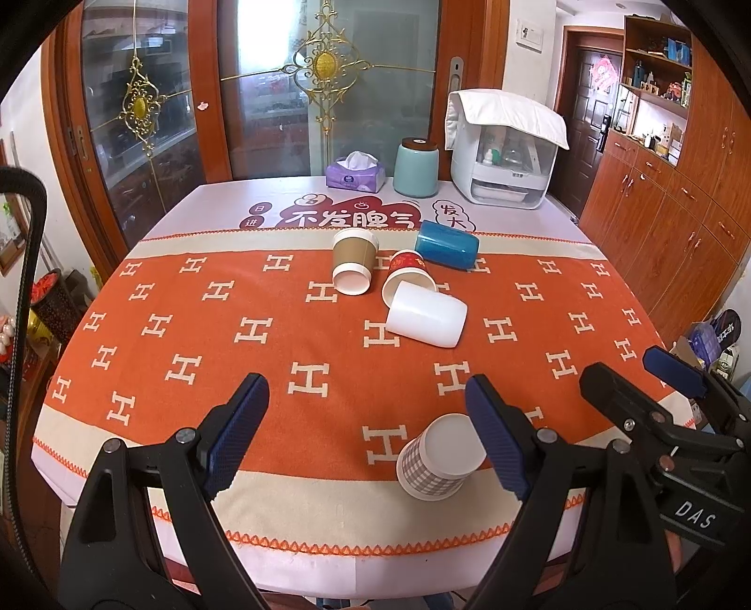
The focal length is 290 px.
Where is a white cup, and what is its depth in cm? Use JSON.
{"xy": [421, 314], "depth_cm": 34.2}
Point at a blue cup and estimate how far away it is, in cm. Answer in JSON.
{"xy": [441, 244], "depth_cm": 46.0}
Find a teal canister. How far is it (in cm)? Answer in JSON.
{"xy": [416, 170], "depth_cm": 64.2}
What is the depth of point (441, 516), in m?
0.213
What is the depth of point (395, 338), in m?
0.375
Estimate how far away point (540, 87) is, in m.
0.577
